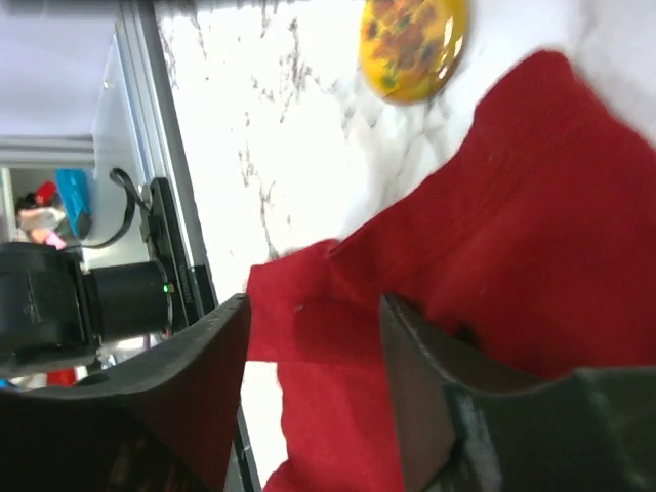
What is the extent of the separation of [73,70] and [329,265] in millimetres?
470

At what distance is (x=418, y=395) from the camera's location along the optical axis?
0.09 meters

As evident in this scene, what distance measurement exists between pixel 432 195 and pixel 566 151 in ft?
0.13

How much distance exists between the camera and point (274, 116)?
20.5 cm

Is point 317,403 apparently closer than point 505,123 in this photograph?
No

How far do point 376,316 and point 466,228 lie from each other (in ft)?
0.17

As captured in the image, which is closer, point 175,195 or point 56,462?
point 56,462

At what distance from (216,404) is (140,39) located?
377 millimetres

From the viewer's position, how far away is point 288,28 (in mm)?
187

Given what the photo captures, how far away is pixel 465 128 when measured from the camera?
122 mm

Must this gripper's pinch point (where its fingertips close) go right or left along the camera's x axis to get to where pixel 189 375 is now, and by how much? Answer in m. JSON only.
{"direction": "left", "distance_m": 0.024}

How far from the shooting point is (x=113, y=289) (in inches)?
12.23

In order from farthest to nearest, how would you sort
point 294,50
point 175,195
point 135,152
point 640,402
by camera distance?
point 135,152 → point 175,195 → point 294,50 → point 640,402

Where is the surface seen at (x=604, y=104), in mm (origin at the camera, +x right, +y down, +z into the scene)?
(64, -34, 93)

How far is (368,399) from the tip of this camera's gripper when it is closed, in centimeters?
5.1

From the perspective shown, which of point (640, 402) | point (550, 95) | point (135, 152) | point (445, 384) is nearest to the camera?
point (640, 402)

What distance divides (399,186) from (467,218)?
3.4cm

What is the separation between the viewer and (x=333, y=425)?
18.8cm

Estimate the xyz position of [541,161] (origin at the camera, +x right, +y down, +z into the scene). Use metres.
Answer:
(0.053, -0.022, 0.099)

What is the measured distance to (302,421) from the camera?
0.687ft

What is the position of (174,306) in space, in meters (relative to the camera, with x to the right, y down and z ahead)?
(-0.130, 0.049, 0.334)

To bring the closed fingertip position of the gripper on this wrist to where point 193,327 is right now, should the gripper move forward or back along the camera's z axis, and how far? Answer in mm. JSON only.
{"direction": "back", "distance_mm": 41}

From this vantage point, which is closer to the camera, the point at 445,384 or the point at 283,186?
the point at 445,384

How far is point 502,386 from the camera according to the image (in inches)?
2.54

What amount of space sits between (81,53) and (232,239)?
0.35 metres

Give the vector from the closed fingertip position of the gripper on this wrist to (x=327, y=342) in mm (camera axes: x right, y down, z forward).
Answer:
(5, 19, 14)

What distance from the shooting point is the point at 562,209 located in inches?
3.83
